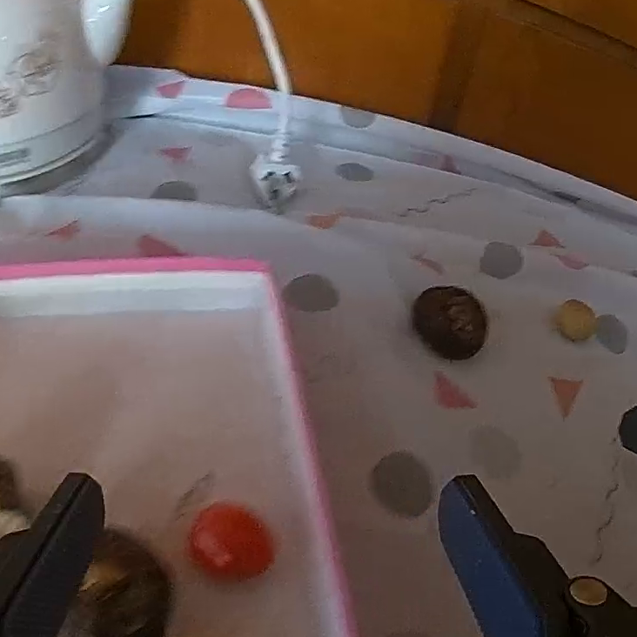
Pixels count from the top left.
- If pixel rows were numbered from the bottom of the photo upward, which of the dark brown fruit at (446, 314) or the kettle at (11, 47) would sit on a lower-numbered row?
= the dark brown fruit
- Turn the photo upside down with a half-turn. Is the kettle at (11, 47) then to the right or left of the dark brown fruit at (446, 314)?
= right
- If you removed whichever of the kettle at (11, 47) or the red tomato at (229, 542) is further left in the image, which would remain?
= the red tomato
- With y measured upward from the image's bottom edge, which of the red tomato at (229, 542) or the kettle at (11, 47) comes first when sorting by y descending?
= the kettle
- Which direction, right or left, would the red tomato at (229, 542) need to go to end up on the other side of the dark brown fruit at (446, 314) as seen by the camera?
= right
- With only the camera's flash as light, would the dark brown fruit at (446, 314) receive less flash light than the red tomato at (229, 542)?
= yes
